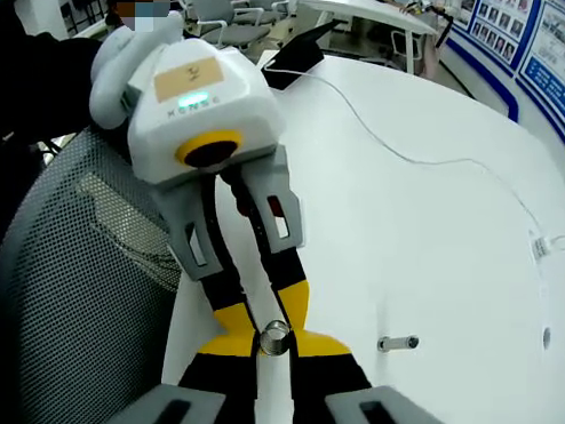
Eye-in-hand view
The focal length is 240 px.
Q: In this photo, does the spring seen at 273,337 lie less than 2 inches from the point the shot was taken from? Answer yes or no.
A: No
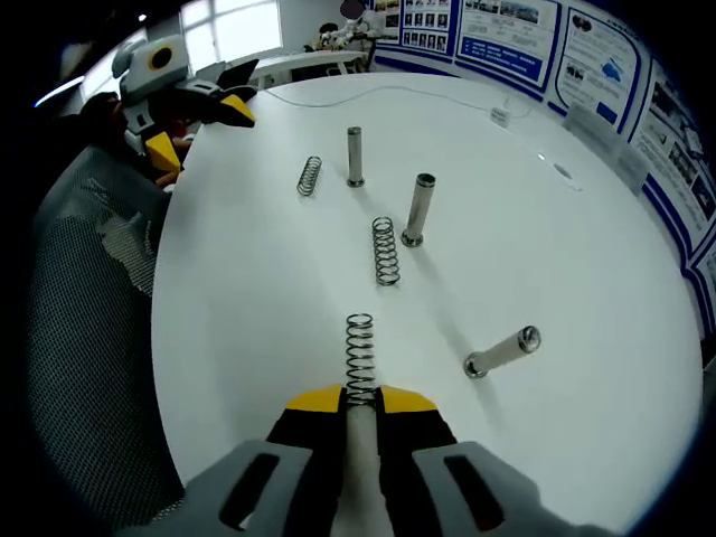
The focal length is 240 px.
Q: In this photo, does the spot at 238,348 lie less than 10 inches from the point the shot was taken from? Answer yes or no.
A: Yes
